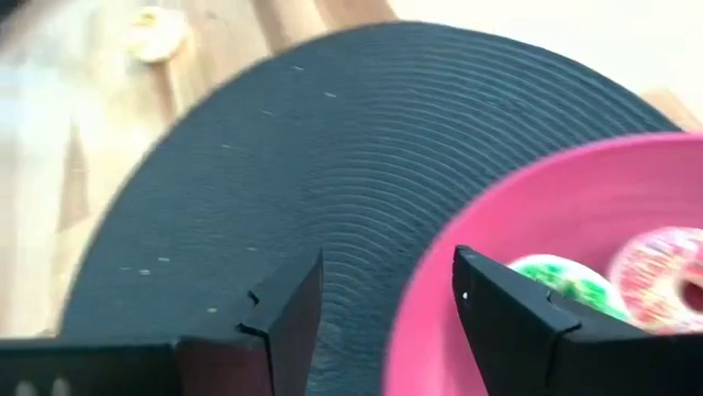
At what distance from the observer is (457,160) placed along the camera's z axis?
177mm

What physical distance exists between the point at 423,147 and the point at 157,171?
18.9cm

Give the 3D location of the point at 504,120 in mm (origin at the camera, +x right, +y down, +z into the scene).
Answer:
(72, -39, 174)

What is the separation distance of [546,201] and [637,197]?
3.1cm

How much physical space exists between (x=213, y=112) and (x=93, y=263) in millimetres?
133

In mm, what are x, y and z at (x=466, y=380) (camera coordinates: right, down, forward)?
(42, 70, 138)

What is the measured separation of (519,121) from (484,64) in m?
0.040

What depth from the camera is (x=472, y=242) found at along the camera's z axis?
0.141 metres

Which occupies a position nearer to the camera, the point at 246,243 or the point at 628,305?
the point at 628,305

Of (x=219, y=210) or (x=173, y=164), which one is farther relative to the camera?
(x=173, y=164)

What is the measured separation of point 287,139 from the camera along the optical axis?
220 millimetres

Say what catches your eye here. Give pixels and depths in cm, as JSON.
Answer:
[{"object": "pink donut", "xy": [659, 274], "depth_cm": 11.5}, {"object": "pink plate", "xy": [516, 209], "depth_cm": 13.9}, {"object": "green donut", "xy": [560, 279], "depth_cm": 12.4}]

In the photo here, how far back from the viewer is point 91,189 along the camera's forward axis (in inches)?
10.80

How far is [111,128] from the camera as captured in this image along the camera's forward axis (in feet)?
0.957

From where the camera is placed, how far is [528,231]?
14.2cm

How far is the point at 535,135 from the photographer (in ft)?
0.546

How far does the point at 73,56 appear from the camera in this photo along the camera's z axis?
0.353 metres
